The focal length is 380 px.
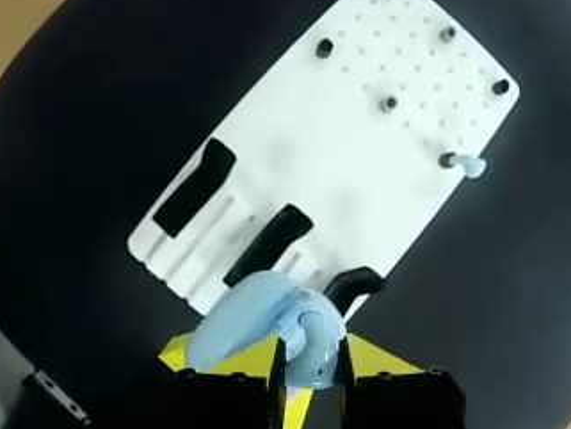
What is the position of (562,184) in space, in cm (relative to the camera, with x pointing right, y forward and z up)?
(24.6, 26.9, 2.6)

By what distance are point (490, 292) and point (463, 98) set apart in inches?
6.27

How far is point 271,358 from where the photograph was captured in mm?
98

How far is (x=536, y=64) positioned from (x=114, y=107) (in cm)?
35.6

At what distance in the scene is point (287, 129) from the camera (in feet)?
0.840

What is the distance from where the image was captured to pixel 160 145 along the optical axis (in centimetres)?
25.9

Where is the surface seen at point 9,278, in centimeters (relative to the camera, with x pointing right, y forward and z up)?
(-24.2, 26.0, -5.6)

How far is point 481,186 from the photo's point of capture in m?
0.266

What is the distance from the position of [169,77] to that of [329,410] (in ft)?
0.928

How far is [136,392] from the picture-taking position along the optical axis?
0.267 m

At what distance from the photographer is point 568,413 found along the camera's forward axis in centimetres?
28.3

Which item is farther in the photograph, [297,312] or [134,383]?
[134,383]

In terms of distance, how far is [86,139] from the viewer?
25.7 cm

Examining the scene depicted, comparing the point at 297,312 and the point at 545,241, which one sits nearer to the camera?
the point at 297,312

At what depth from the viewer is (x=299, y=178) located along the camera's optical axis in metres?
0.258

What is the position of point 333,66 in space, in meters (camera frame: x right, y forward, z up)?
(0.033, 0.255, 0.106)

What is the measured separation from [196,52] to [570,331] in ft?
1.368

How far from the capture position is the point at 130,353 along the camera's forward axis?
26.5cm

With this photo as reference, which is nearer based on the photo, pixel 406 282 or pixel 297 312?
pixel 297 312

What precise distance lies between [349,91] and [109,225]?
201mm
